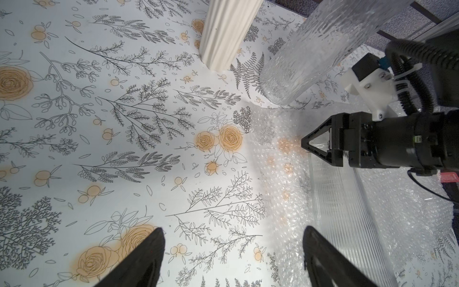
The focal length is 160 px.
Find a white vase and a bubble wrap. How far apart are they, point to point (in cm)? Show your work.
White vase: at (230, 17), depth ~ 18.8 cm
Bubble wrap: at (413, 218), depth ~ 35.1 cm
Difference across the image ~ 49.5 cm
Depth difference = 35.1 - 18.8 = 16.3 cm
Total distance = sqrt(difference across the image**2 + depth difference**2) = sqrt(49.5**2 + 16.3**2) = 52.1 cm
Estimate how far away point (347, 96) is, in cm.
40.8
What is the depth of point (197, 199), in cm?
21.6
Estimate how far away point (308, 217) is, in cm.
27.4
